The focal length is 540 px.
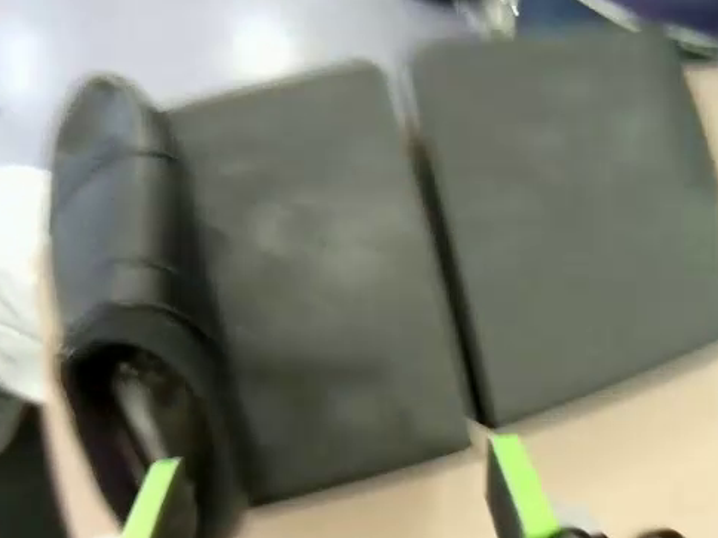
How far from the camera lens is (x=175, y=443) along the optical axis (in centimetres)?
26.2

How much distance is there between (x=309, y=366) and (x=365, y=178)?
0.11 meters

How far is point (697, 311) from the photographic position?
32.0cm

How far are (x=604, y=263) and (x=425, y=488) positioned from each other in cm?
19.4

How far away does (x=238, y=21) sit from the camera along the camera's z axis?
65.96 inches

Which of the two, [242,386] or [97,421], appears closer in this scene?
[97,421]

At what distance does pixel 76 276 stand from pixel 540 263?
257mm

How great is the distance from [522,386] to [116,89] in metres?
0.29

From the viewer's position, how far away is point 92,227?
0.24m

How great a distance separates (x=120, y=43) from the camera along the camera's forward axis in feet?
5.48

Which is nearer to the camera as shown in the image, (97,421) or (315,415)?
(97,421)

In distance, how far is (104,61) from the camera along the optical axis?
1.64 m

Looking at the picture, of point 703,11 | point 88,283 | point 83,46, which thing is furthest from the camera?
point 83,46

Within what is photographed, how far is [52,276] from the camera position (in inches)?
9.98

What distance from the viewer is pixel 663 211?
0.32 metres

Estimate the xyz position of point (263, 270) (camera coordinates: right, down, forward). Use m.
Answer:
(-0.054, 0.001, 0.301)

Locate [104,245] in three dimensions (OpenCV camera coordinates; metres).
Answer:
(-0.118, -0.013, 0.233)
